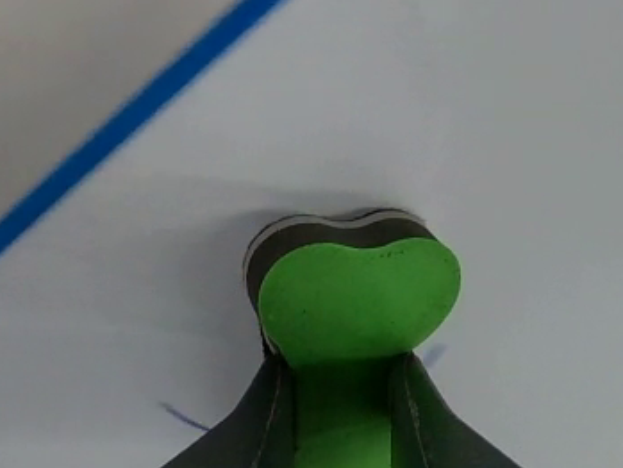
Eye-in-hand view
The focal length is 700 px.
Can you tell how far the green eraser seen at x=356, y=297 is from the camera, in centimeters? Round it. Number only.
12

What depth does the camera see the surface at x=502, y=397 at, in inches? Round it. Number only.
6

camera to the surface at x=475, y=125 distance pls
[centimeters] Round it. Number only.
13

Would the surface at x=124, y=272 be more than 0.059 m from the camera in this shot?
yep

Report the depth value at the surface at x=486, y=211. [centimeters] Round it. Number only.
14

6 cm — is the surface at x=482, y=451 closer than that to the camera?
nope

